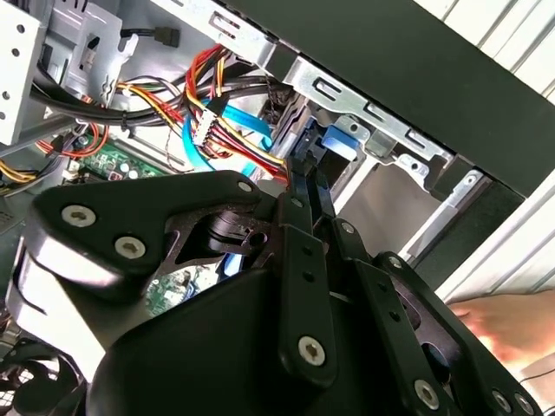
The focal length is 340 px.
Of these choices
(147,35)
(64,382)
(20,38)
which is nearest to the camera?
(20,38)

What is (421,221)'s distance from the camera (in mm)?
176

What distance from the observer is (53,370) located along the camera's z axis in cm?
34.1

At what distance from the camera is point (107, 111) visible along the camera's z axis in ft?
0.819

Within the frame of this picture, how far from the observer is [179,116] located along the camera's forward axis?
0.236m

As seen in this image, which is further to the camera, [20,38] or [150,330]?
[20,38]

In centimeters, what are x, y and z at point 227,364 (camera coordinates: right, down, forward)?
(-0.9, 2.9, 6.4)

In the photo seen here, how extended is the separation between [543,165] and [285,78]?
0.117 meters

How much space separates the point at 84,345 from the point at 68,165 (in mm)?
305

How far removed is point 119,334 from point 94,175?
0.948 feet

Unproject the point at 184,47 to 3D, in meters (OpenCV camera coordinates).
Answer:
(-0.077, -0.133, 0.285)

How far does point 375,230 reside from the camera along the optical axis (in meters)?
0.249

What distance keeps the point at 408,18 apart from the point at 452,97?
0.035 meters

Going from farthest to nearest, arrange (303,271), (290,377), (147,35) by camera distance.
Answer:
1. (147,35)
2. (303,271)
3. (290,377)

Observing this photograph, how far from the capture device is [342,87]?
5.49 inches

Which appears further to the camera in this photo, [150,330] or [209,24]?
[209,24]

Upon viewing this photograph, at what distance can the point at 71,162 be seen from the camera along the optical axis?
31.5 cm

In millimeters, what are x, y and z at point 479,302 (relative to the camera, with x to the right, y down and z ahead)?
(235, 112, 395)

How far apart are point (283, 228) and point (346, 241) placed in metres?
0.029

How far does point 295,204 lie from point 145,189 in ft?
0.172

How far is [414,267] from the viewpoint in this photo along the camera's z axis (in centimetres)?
17.2

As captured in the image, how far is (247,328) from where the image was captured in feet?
0.238

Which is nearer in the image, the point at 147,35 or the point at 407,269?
the point at 407,269
